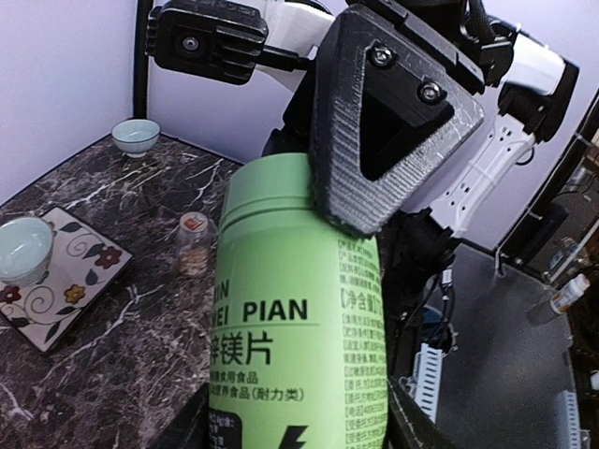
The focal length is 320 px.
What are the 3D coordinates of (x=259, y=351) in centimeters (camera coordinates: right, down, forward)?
(-0.7, 2.7, 6.7)

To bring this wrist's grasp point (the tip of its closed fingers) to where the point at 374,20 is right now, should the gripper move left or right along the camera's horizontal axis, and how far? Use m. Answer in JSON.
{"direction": "right", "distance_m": 0.027}

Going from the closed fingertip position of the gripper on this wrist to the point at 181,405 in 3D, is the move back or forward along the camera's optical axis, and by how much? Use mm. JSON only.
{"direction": "back", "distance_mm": 18}

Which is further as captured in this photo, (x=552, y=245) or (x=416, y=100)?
(x=552, y=245)

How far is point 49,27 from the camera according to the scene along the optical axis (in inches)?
16.15

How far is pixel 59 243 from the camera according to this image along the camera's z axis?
426 mm

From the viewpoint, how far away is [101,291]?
0.390m

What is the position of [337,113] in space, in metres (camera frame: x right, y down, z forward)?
(0.012, -0.030, 0.082)

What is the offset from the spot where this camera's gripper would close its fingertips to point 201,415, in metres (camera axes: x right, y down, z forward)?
(-0.028, 0.000, -0.015)

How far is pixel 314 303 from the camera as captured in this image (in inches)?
2.76

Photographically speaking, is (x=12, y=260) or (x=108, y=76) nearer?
(x=12, y=260)

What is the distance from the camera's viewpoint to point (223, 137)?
76.5 centimetres

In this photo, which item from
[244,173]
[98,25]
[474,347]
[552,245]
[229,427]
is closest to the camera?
[229,427]

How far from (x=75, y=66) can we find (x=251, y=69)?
651mm

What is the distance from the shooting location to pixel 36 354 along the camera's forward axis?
0.303 meters

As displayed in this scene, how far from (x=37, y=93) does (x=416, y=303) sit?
82.1cm

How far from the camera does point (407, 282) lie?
1.676 ft

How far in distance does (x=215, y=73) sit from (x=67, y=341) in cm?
39.4

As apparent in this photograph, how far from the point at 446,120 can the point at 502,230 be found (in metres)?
0.706

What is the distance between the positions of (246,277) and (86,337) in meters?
0.399

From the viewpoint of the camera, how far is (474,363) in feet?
1.460

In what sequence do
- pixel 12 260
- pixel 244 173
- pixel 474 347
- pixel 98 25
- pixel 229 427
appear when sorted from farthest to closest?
1. pixel 98 25
2. pixel 474 347
3. pixel 12 260
4. pixel 244 173
5. pixel 229 427

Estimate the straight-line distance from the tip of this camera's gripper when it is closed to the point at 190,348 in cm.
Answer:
33.5

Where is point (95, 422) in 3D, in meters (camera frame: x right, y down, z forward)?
(-0.226, 0.227, 0.275)

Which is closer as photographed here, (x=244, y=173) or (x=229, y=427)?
(x=229, y=427)

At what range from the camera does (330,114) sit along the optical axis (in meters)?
0.083

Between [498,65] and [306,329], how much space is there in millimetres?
233
